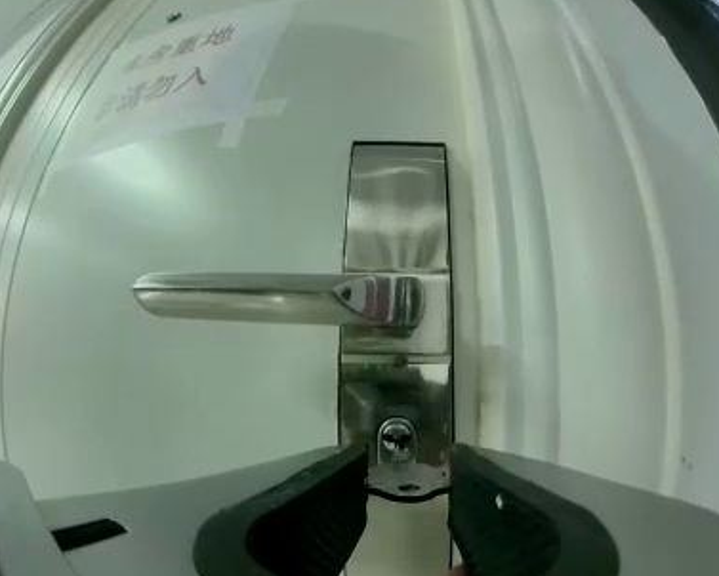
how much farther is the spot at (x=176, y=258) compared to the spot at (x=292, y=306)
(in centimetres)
~9.0 cm
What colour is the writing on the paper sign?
The writing on the sign is reddish.
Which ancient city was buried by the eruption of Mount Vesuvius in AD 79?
Pompeii
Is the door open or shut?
The door appears to be shut.
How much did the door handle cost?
Can't tell from the photo.
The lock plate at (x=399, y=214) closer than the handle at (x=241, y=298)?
Nope
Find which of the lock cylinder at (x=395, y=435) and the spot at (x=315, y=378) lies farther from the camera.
The spot at (x=315, y=378)
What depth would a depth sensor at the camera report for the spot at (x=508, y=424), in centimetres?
~12.7 cm
